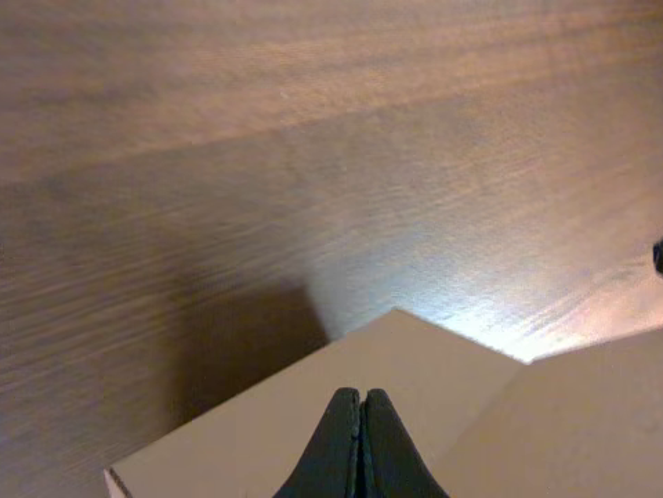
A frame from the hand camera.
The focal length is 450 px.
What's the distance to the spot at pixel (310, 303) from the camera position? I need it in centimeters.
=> 33.4 centimetres
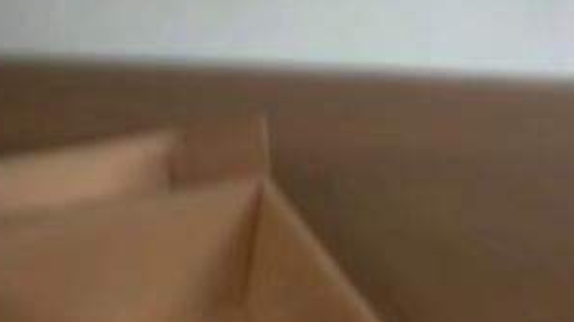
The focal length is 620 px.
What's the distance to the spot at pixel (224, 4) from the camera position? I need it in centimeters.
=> 62.9 centimetres
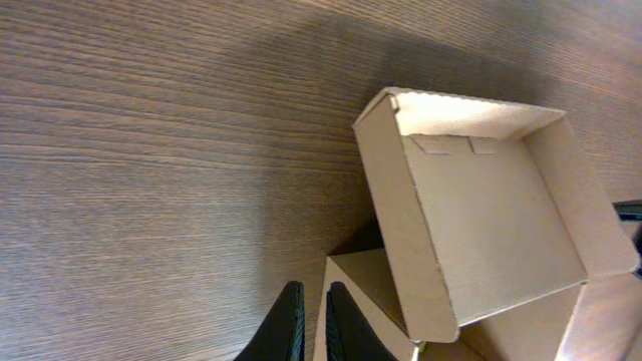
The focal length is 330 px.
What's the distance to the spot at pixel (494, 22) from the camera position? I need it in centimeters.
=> 26.6 centimetres
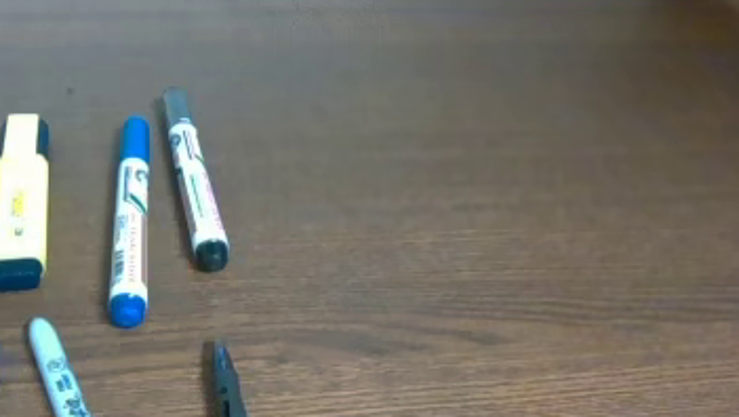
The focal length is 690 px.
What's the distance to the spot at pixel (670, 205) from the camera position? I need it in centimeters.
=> 41.8 centimetres
